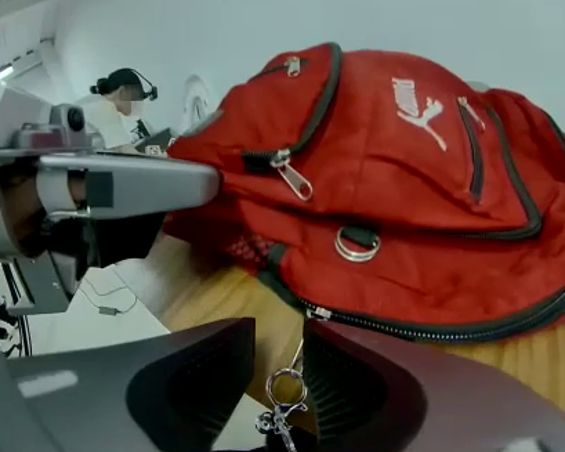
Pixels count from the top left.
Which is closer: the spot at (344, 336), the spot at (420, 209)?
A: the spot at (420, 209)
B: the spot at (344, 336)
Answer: B: the spot at (344, 336)
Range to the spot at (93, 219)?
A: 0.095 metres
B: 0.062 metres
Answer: A: 0.095 metres
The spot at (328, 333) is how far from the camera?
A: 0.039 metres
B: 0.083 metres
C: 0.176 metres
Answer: B: 0.083 metres
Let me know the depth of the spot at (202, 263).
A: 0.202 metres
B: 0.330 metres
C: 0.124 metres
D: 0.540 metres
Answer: A: 0.202 metres
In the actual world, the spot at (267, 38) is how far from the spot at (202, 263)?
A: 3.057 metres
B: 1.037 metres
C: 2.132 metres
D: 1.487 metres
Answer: B: 1.037 metres
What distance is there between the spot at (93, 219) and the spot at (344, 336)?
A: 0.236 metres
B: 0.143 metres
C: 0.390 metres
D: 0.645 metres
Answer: B: 0.143 metres
